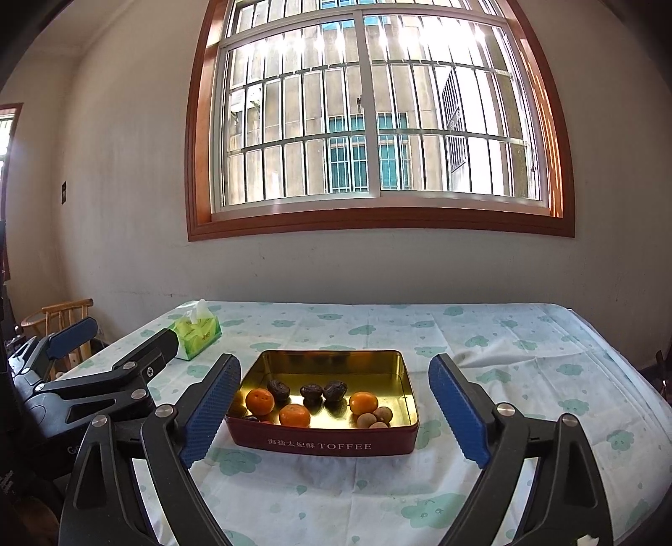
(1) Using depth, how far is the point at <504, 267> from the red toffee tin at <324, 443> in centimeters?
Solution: 79.2 cm
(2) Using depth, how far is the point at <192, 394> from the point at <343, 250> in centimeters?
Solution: 78.3 cm
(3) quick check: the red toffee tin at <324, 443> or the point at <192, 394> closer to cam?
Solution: the point at <192, 394>
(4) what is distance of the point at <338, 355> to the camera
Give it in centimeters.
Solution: 41.9 cm
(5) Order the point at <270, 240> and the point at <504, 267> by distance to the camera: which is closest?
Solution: the point at <504, 267>
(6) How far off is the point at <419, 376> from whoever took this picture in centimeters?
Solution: 40.7 cm
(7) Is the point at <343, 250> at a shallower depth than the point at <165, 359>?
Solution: nope
